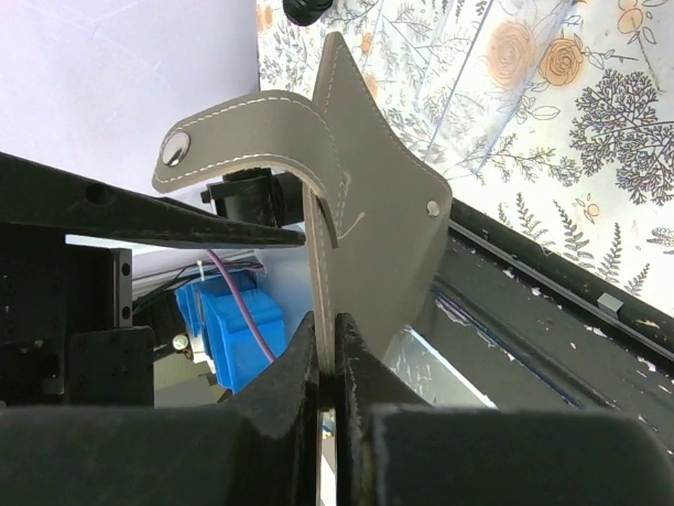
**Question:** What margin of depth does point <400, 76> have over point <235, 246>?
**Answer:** around 23.1 cm

